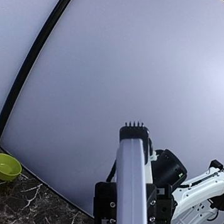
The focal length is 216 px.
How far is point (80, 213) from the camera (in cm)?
72.2
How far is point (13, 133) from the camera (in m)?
0.853
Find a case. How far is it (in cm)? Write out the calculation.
Position in the image: (131, 199)
Edges: (116, 194), (146, 195)
Size in pixels = sqrt((146 - 116)^2 + (195 - 194)^2) = 30 px
Actual size: about 1.2 cm
Distance = focal length * actual size / size in pixels = 216 * 1.2 / 30 = 8.6 cm
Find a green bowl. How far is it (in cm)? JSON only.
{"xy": [6, 167], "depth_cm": 67.9}
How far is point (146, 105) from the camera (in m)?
0.741
